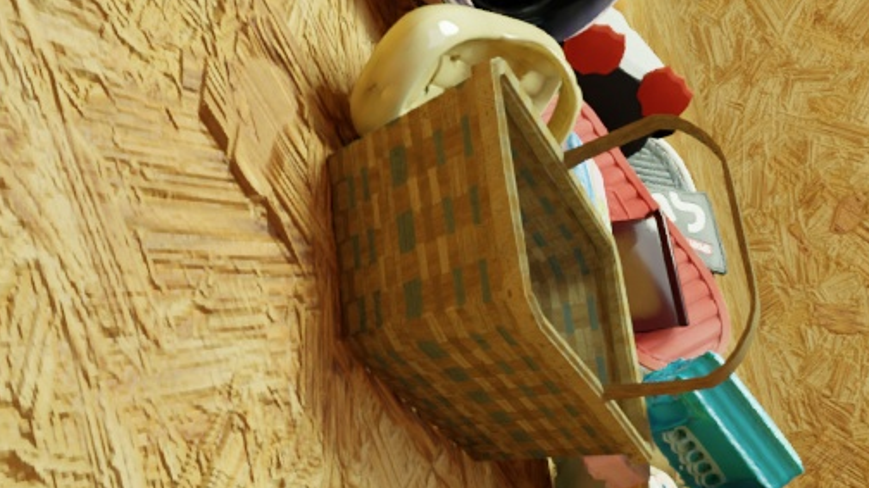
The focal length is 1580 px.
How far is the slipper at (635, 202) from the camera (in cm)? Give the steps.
Edges: (585, 103), (670, 363)
Actual size across the line of sight ~ 21.0 cm
Size in the image = sqrt((670 - 585)**2 + (363 - 103)**2) = 274 px
Depth = focal length * actual size / size in the image = 1580 * 21.0 / 274 = 121.1 cm
